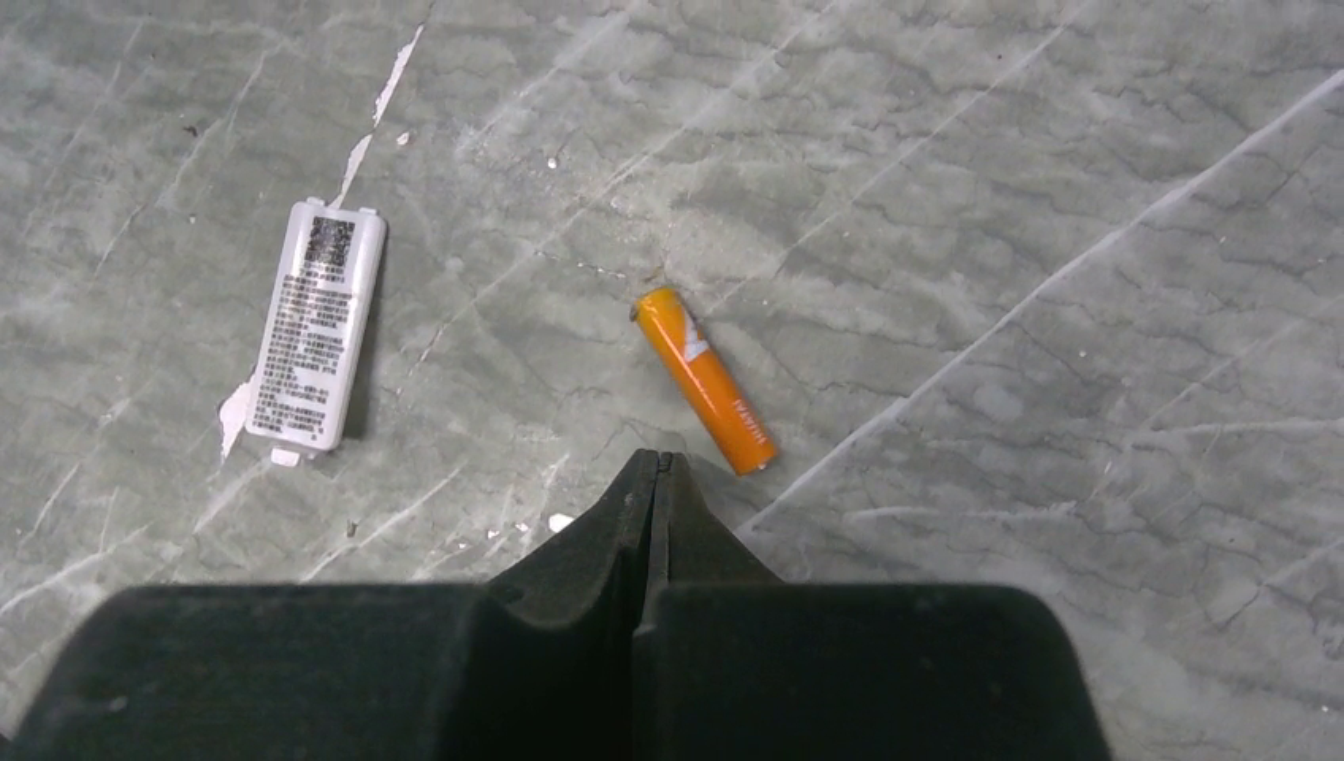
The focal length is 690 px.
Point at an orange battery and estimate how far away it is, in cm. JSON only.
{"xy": [660, 313], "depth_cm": 14.7}
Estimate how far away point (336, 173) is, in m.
0.16
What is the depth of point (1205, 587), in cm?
14.0
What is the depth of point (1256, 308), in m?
0.14
